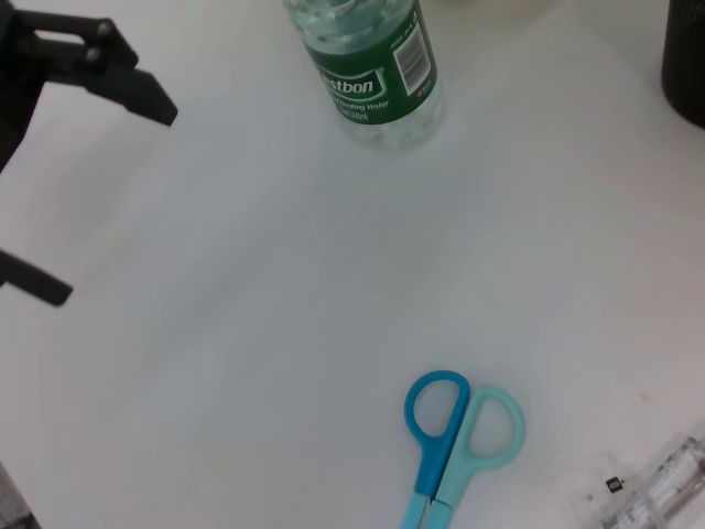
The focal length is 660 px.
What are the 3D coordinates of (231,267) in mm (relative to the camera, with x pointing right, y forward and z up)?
(-72, 374, -1)

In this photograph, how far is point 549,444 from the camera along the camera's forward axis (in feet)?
0.929

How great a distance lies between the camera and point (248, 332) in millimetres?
351

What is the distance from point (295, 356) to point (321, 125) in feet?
0.480

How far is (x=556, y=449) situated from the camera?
281mm

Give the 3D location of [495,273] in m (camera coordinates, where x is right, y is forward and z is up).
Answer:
(0.066, 0.325, -0.004)

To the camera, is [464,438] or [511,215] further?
[511,215]

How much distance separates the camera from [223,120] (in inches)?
16.92

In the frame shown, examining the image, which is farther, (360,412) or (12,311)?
(12,311)

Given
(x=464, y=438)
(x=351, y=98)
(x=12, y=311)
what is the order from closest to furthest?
(x=464, y=438), (x=351, y=98), (x=12, y=311)

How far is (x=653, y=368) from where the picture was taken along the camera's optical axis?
0.932 feet

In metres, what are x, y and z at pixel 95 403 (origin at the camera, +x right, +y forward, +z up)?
(-0.142, 0.360, -0.074)

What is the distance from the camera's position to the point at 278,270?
1.193 feet

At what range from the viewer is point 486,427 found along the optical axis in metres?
0.294

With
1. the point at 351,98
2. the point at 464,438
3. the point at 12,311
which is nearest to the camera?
the point at 464,438

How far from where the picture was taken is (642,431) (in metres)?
0.275

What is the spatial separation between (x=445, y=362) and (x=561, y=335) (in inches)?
2.10

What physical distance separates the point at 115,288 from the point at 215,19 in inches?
8.28

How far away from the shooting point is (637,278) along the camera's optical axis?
0.304 meters

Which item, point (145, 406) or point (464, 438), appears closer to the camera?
point (464, 438)

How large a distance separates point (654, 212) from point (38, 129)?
1.343 feet

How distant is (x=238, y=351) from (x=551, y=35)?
24.7cm

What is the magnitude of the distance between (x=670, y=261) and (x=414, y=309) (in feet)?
0.386
